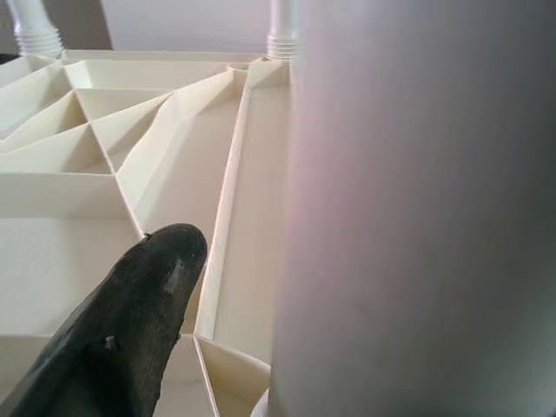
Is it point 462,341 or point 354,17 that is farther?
point 354,17

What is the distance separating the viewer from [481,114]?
66 mm

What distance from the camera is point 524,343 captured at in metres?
0.076

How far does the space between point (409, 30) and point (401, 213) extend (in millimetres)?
43

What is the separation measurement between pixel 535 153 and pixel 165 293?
0.248 feet

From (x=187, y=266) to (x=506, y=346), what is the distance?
2.87 inches

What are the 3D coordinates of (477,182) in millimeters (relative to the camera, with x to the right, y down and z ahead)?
(39, -4, 69)

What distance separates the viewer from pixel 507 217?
6.8 centimetres

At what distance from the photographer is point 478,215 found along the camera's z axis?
0.229 feet

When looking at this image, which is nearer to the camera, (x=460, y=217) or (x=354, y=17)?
(x=460, y=217)

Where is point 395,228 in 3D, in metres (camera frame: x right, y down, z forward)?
(0.028, 0.006, 0.084)

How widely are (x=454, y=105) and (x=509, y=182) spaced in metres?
0.018

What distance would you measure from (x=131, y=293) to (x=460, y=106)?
0.239ft

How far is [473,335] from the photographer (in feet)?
0.255

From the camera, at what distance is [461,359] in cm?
8.0

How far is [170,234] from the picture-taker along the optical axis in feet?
0.276

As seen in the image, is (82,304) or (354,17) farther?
(354,17)

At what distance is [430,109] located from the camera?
7.5 centimetres

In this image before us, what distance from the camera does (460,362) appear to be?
8.0 centimetres

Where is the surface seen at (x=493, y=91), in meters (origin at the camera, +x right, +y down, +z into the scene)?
(0.039, -0.021, 0.064)
